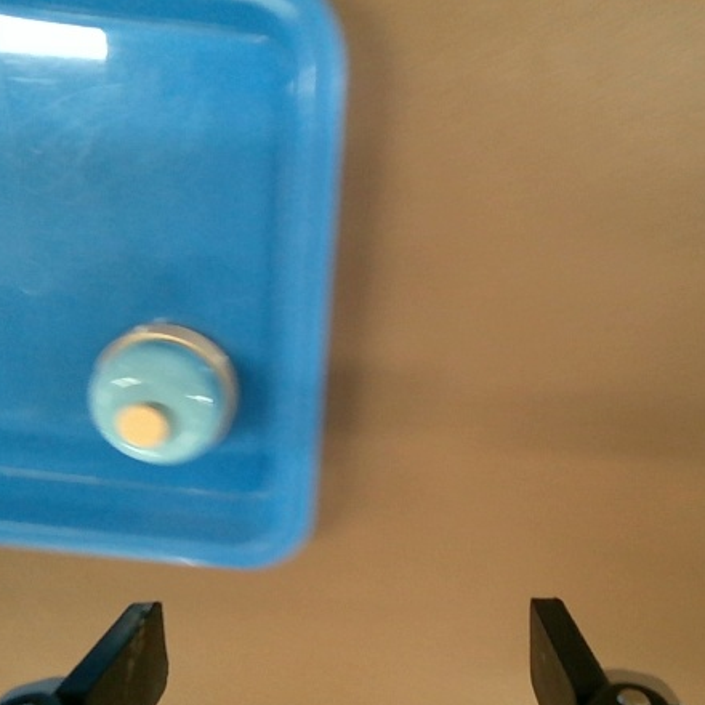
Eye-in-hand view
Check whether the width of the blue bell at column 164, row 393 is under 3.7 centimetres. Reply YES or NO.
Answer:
NO
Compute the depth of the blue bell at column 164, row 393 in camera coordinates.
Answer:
265 millimetres
